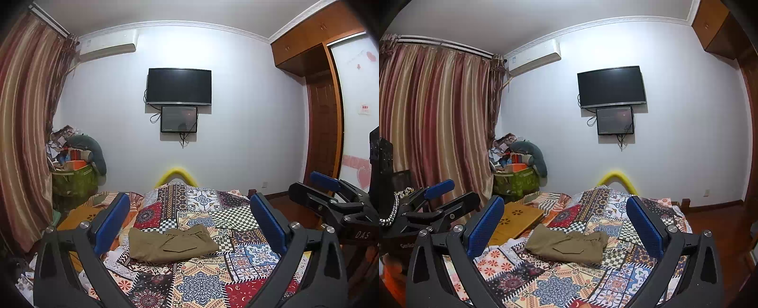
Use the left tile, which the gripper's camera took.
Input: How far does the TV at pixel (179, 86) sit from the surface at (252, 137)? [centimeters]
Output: Approx. 110.6 cm
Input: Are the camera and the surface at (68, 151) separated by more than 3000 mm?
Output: No
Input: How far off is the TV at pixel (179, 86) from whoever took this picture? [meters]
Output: Approx. 1.503 m
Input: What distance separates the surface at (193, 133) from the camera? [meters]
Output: Approx. 1.669 m
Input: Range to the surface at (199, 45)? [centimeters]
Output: Approx. 151.0 cm
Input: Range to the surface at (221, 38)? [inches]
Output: Approx. 60.0 in
